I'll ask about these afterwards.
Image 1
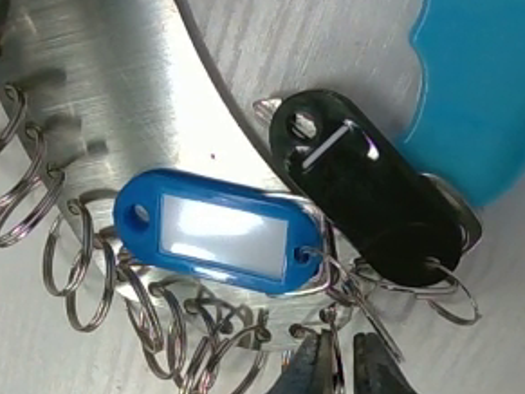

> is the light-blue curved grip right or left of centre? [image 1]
right
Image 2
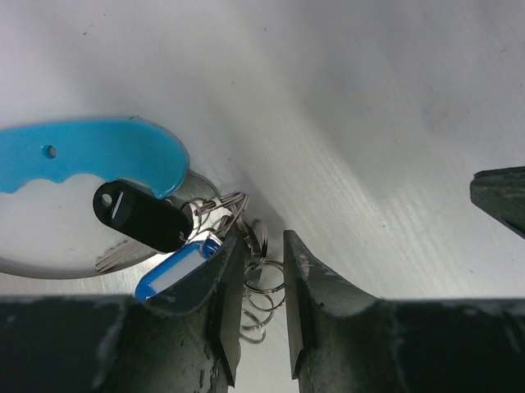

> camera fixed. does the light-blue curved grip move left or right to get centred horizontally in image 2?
right
